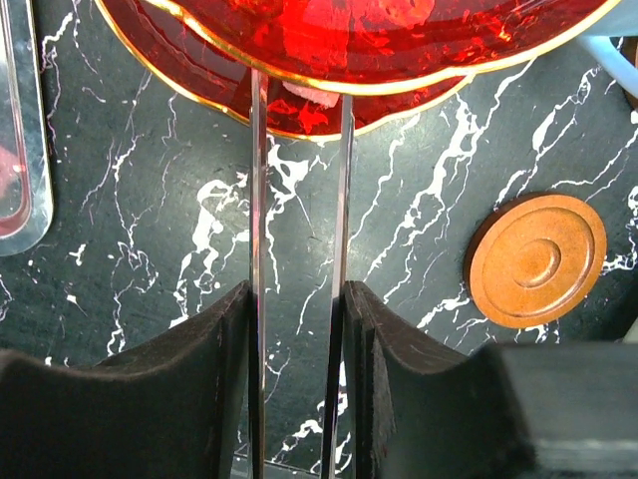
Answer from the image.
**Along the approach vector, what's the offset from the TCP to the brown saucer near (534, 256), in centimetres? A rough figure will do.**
About 10 centimetres, forward only.

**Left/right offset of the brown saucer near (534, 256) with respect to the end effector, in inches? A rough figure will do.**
Probably 7 inches to the right.

